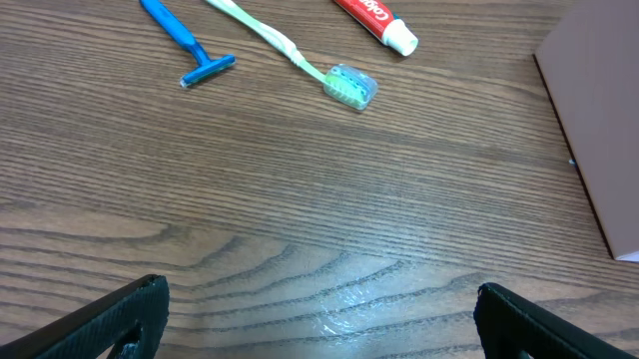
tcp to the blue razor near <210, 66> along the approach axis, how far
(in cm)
17.0cm

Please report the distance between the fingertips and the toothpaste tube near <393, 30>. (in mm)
230mm

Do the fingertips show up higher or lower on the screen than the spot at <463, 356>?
higher

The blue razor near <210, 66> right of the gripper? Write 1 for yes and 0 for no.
0

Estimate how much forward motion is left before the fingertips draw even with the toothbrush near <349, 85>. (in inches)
6.5in

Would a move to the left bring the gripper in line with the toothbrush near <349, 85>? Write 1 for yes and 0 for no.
0

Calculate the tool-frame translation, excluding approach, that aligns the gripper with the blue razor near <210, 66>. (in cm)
left 7.8cm / up 4.4cm

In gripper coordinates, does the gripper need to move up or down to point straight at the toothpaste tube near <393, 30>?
up

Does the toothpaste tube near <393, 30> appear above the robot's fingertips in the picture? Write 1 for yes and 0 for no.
1

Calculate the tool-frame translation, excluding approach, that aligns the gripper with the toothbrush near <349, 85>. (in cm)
right 2.1cm / up 3.2cm

